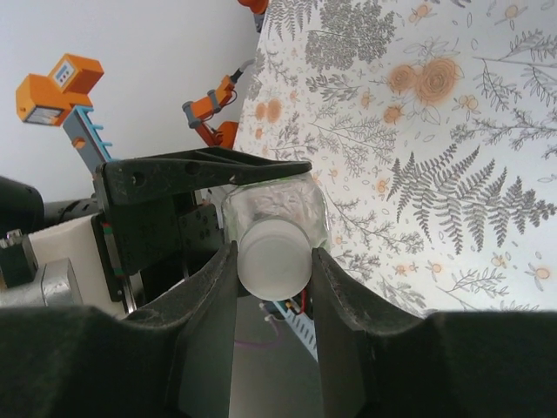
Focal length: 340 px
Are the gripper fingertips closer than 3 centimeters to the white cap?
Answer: Yes
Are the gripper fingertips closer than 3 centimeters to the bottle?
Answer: Yes
